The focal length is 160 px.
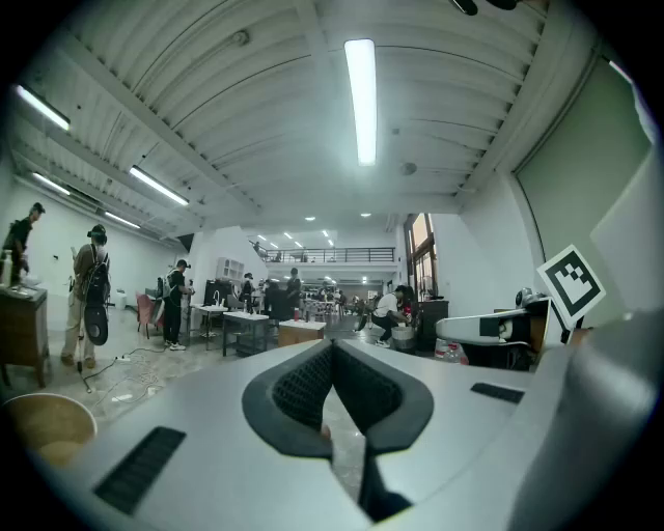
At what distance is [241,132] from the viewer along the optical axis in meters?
1.45

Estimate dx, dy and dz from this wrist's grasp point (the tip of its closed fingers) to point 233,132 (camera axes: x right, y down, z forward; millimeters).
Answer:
(-1233, -1701, 1311)

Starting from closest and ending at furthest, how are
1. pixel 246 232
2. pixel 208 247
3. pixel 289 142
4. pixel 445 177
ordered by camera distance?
pixel 289 142
pixel 445 177
pixel 208 247
pixel 246 232

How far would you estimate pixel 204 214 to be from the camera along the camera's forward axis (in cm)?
323.9

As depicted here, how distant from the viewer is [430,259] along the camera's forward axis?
4.92 m

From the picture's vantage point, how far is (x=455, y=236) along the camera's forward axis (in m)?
2.79

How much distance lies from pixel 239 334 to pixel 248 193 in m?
2.87

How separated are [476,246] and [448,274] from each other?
1148 mm

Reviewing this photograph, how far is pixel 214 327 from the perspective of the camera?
3672 millimetres

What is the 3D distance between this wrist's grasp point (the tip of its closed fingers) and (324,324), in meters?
2.59

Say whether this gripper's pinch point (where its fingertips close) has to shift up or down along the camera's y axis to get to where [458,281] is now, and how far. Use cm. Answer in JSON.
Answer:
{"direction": "down", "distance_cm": 30.0}

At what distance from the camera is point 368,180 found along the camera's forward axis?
8.155 feet

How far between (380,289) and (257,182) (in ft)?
19.29

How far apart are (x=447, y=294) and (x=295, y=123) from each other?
13.803 ft

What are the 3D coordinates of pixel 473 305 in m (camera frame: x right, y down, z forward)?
(2.434, 0.712, 2.141)

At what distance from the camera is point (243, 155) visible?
1.80 metres

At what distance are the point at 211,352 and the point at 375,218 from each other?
6.90 metres

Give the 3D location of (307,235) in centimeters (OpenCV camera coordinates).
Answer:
(-104.4, -119.1, 648.0)

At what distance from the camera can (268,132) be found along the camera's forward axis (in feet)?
4.99

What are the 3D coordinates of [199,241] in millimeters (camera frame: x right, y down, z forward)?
(-3759, -659, 3667)

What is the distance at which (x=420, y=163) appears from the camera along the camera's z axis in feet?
6.49

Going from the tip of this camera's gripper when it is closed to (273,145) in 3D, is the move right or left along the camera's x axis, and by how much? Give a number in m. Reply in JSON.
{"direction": "left", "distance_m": 0.793}

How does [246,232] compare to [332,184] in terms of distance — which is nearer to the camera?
[332,184]

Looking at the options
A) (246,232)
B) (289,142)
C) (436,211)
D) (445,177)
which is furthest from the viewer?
(246,232)

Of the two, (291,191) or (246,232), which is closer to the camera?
(291,191)

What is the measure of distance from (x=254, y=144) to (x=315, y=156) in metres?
0.85

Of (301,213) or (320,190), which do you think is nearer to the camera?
(320,190)
